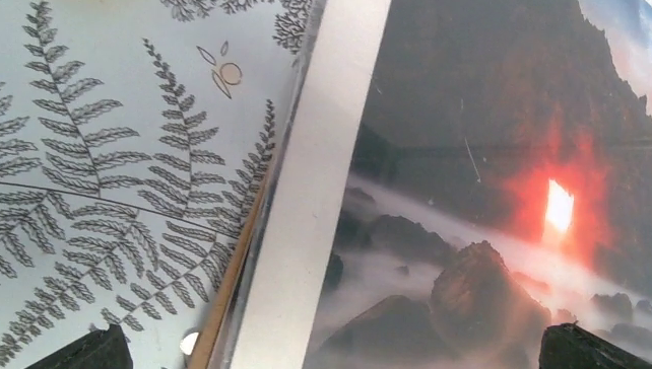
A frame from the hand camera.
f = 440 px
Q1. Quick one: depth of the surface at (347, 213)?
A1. 16.1 cm

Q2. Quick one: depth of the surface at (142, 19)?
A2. 13.4 cm

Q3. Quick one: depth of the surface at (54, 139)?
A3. 12.2 cm

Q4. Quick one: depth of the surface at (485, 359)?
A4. 19.0 cm

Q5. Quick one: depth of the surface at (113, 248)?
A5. 12.8 cm

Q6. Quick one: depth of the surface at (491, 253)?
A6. 19.4 cm

